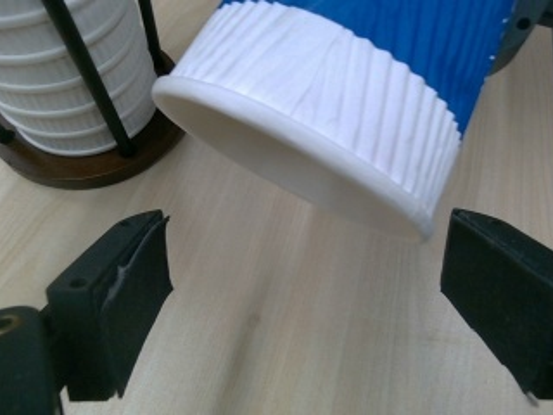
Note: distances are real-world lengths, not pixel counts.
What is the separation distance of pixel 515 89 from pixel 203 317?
256 mm

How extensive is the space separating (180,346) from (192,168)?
0.093m

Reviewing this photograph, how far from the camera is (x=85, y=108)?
164 millimetres

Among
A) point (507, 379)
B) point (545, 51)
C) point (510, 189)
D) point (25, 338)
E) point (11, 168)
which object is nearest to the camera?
point (25, 338)

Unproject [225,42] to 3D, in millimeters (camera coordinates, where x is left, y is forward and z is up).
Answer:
(10, 70, 31)

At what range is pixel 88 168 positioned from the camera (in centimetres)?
18.8

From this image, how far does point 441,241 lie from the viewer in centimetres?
20.0

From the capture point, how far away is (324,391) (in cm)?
16.1

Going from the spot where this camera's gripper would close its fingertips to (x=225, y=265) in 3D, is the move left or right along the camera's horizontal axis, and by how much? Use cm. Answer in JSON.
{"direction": "left", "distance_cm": 3.3}

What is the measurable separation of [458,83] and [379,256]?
0.423 feet

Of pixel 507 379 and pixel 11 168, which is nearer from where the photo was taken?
pixel 507 379

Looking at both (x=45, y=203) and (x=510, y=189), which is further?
(x=510, y=189)

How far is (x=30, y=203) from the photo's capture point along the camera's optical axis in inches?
7.41

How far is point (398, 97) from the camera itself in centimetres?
6.8

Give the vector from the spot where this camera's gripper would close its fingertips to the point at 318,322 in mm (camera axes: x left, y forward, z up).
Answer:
(-12, 61, -46)

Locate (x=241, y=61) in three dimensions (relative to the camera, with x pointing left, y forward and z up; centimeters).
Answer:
(0.6, 6.7, 2.6)

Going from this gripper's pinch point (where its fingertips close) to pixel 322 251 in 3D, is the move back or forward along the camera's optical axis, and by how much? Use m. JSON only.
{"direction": "forward", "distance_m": 0.077}

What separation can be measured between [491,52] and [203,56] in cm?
6.2

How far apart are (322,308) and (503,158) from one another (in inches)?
5.93

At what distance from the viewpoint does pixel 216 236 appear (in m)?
0.190

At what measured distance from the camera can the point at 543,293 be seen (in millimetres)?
58

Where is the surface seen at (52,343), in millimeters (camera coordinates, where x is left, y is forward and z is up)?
(38, 63, -23)

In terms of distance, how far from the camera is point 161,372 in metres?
0.159

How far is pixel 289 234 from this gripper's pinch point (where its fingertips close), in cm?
8.0

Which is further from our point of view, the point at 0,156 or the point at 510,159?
the point at 510,159

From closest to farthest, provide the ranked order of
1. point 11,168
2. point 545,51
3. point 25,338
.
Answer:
point 25,338 < point 11,168 < point 545,51
